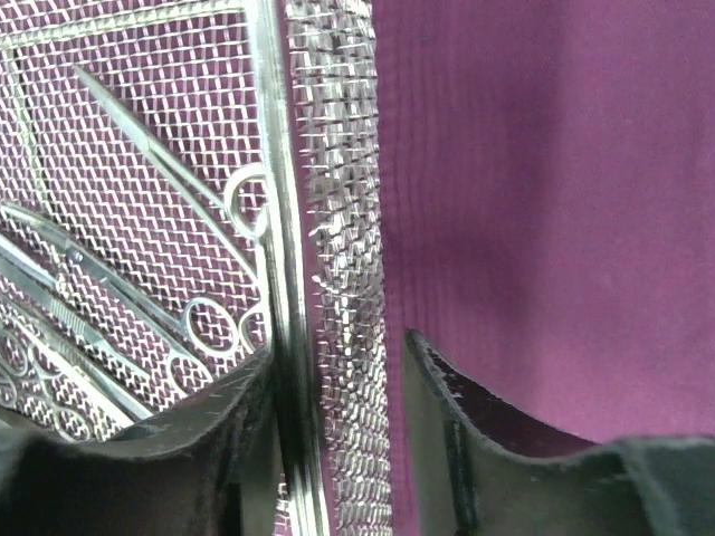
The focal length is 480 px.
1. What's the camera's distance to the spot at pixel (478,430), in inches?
Somewhere near 2.9 inches.
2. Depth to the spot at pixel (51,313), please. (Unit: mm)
Around 250 millimeters.
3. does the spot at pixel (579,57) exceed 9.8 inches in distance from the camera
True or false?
false
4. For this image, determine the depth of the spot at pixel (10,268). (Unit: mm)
253 millimeters or so.
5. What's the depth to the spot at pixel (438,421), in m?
Somewhere near 0.080 meters.
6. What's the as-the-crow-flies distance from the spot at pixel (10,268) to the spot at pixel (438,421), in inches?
roughly 10.3 inches
